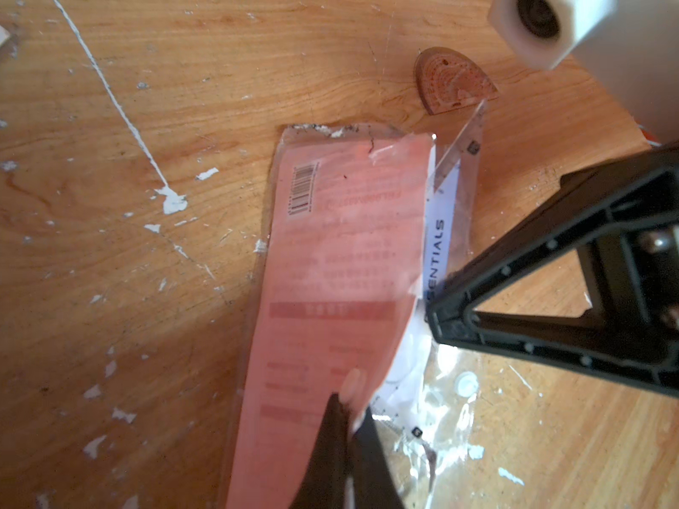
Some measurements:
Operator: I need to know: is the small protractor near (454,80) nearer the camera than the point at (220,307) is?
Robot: Nope
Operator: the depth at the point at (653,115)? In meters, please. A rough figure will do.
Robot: About 0.09 meters from the camera.
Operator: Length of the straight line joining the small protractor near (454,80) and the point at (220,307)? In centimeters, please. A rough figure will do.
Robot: I get 25 centimeters.
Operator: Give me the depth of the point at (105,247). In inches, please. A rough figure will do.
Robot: It's about 5 inches away.
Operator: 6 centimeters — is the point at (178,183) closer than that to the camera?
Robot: Nope
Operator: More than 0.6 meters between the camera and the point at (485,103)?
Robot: Nope
